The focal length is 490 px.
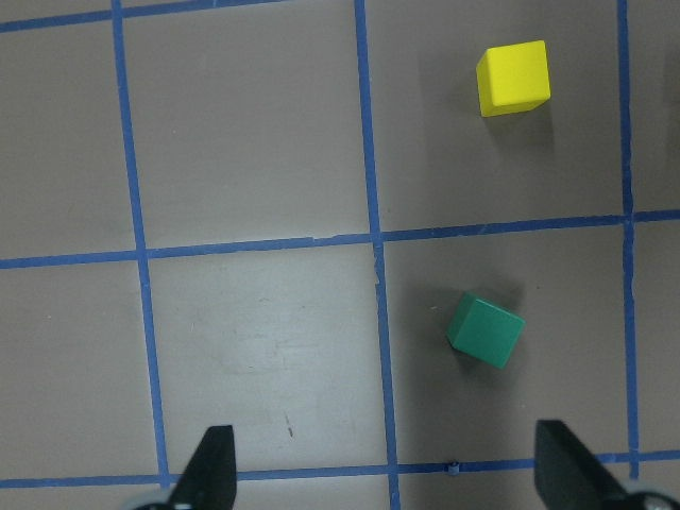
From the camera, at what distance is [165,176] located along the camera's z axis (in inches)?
19.44

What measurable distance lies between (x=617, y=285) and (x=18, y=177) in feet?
1.996

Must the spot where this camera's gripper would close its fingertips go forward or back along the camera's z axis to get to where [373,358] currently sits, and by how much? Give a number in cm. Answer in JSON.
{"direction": "forward", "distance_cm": 33.6}

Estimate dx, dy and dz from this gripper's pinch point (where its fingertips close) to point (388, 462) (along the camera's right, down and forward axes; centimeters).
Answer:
(3.4, 15.3, 34.4)

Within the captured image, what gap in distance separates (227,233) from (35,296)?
21.5 cm

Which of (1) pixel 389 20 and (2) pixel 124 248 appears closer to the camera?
(1) pixel 389 20

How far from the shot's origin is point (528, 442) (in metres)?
0.494

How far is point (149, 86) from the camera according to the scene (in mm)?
487

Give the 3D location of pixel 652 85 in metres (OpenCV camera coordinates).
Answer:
(0.291, -0.161, 0.460)

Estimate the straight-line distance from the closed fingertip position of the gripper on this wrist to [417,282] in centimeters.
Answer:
33.5

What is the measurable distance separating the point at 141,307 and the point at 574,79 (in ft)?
1.575

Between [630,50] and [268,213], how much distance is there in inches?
14.80

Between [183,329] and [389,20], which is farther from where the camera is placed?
[183,329]

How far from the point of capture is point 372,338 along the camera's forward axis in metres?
0.495

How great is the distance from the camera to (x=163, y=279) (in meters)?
0.503

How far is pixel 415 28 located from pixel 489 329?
0.291m

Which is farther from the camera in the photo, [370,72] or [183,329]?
[183,329]

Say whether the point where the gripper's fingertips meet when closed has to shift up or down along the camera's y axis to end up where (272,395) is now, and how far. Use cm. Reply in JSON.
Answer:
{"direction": "down", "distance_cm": 8.5}

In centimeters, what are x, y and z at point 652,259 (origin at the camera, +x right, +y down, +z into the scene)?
(29.8, 0.3, 47.3)

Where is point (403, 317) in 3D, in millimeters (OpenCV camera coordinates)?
(60, 60, 492)

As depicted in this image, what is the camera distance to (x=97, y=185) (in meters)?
0.498

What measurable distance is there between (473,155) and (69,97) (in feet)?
1.329

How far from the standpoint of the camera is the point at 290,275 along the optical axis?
19.48 inches

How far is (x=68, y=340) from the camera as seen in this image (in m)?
0.514

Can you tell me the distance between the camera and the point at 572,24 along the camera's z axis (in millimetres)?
460
